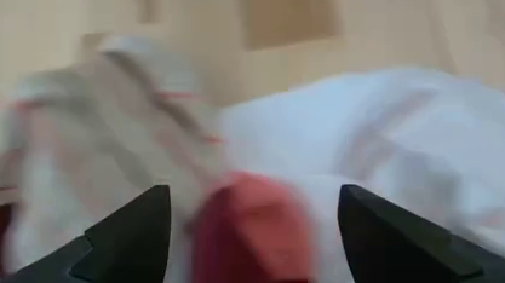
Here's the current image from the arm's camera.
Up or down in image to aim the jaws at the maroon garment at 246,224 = Down.
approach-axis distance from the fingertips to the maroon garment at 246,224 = 29 mm.
